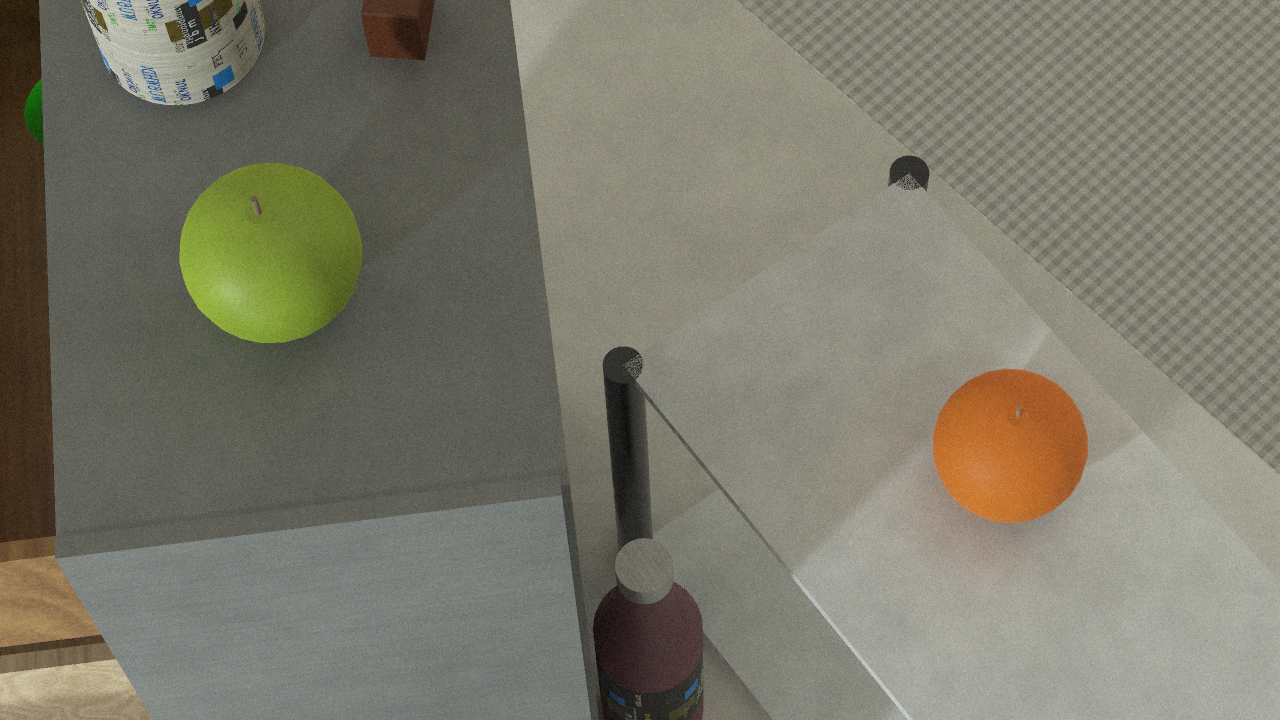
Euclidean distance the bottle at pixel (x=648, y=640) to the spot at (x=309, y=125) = 0.45 m
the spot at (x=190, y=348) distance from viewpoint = 1.01 m
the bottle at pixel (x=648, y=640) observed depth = 1.41 m
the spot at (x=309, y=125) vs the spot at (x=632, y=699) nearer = the spot at (x=309, y=125)
